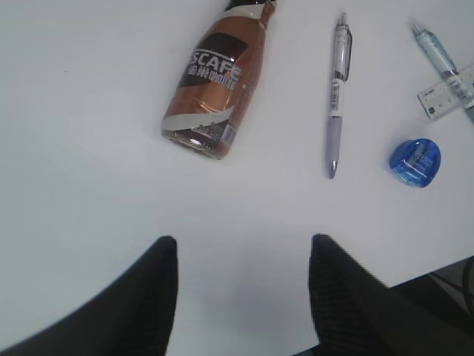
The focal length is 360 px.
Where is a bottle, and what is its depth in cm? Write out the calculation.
Location: (216, 87)
Endpoints: (190, 56), (256, 84)
Apparent size = sqrt((256 - 190)^2 + (84 - 56)^2) = 72 px
Physical size ≈ 5.5 cm
Distance from the camera = focal length * physical size / apparent size = 360 * 5.5 / 72 = 27.5 cm
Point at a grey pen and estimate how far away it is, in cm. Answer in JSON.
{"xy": [343, 36], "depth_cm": 32.7}
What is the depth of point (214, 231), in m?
0.318
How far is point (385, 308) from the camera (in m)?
0.077
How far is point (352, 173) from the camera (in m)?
0.332
